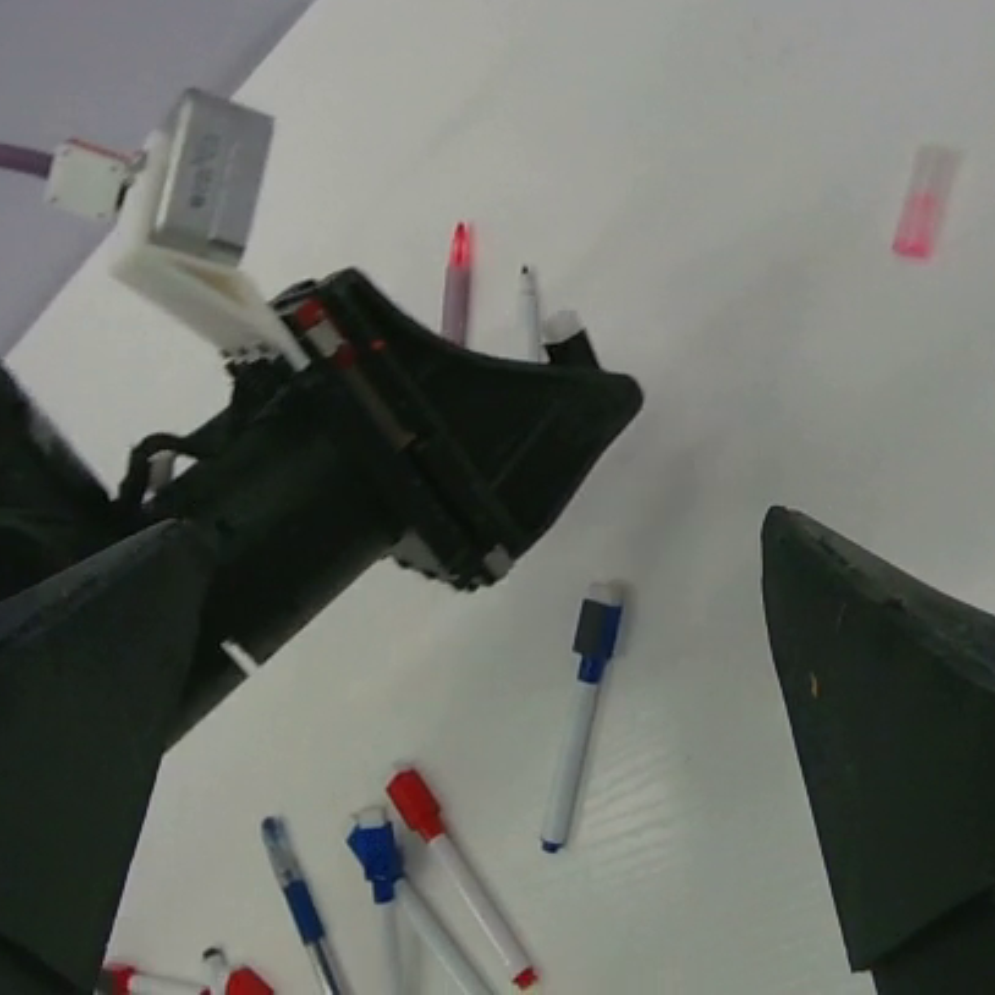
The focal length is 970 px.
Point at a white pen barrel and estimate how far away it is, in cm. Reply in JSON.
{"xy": [587, 690], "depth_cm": 39.7}
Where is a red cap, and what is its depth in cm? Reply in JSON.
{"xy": [407, 788], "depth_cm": 43.9}
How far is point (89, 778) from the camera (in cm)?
10.9
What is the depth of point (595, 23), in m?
0.47
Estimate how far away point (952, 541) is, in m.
0.33
